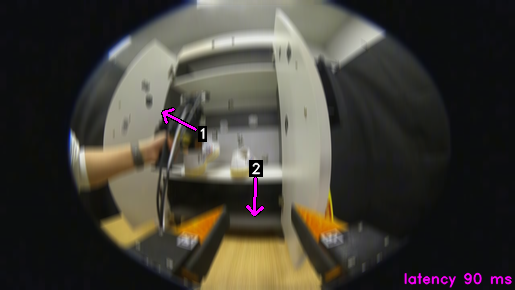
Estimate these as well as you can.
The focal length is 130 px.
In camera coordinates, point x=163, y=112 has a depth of 16.3 inches.
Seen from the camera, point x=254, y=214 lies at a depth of 17.7 inches.
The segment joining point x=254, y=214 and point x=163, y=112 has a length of 23.9 inches.
